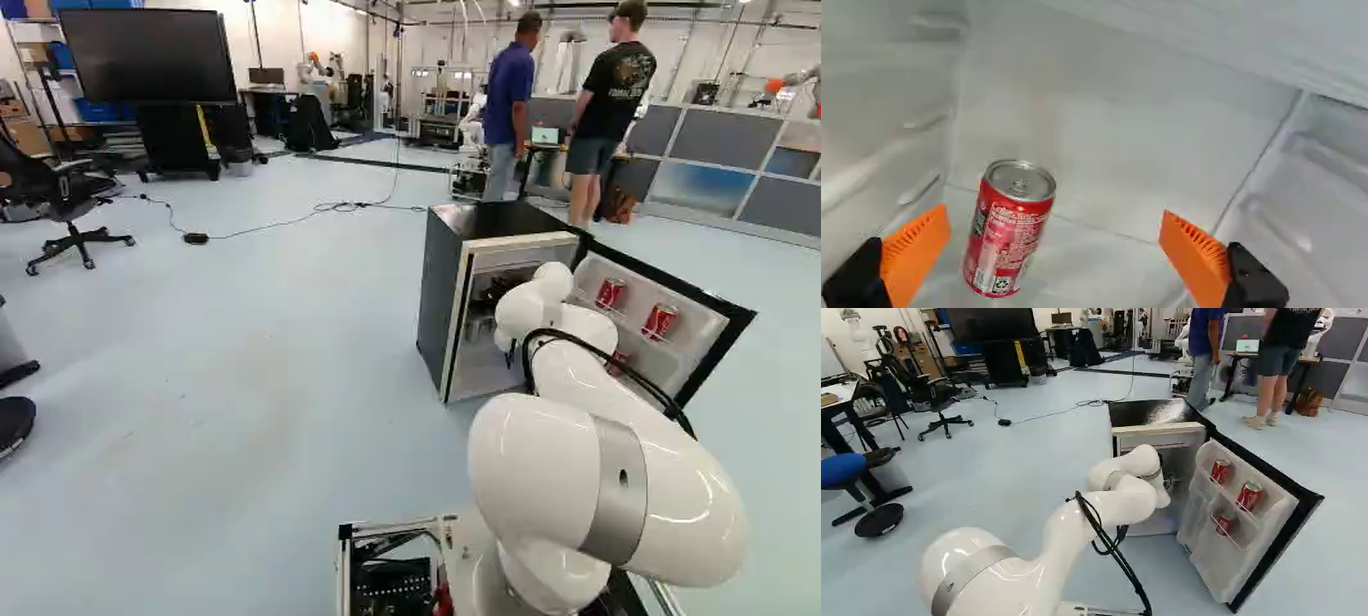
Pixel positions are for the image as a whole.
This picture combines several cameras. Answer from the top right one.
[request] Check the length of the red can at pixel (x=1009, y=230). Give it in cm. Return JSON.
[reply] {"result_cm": 11.4}
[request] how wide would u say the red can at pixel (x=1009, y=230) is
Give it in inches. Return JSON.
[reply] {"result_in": 2.1}
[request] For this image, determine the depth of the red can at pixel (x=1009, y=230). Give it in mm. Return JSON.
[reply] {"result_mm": 190}
